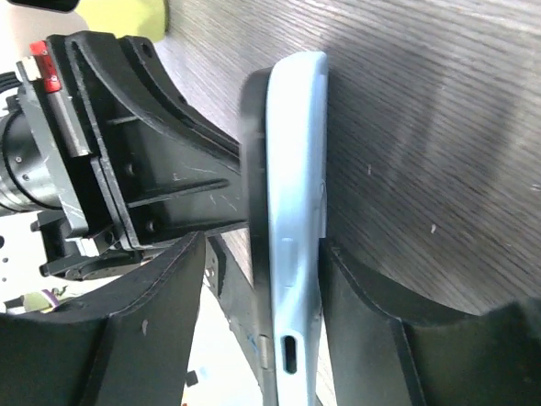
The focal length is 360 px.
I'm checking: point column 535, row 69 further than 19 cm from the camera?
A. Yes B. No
B
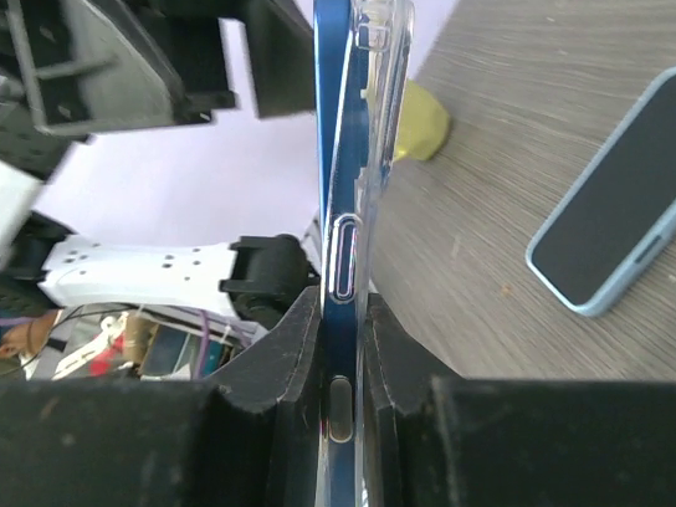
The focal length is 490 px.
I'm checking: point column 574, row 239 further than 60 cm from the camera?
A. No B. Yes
A
